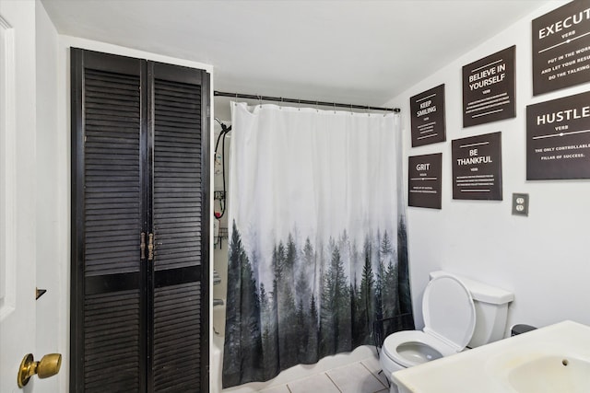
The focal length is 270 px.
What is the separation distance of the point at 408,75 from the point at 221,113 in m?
1.59

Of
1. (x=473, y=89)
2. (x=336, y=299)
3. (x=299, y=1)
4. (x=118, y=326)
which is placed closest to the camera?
(x=299, y=1)

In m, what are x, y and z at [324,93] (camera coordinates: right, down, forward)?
(0.24, -0.87, 2.25)

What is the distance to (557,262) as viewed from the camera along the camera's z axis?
1335 mm

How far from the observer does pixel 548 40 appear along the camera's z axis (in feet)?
4.35

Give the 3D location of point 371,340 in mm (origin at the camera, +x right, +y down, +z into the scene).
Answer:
(641, 1211, 2256)

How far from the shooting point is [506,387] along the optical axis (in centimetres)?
73

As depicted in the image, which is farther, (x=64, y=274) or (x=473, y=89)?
(x=473, y=89)

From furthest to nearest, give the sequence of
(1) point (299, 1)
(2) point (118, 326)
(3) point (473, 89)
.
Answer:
(3) point (473, 89) > (2) point (118, 326) > (1) point (299, 1)

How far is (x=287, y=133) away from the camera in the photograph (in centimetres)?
203

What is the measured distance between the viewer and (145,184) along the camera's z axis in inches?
58.6

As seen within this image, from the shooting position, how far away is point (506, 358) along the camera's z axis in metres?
0.86

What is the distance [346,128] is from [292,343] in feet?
5.71

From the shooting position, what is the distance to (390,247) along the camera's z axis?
230cm

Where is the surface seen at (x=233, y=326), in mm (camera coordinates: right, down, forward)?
(-426, 903, 1859)

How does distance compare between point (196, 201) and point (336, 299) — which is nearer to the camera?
point (196, 201)

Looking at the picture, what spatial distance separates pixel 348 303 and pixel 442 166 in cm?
129

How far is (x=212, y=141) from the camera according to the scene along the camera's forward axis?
1686 mm

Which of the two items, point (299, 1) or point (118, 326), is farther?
point (118, 326)

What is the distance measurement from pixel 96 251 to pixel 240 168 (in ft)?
3.14

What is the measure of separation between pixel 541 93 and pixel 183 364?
8.08 feet

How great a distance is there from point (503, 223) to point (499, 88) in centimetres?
79

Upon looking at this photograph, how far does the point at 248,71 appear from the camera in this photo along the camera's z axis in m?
1.86
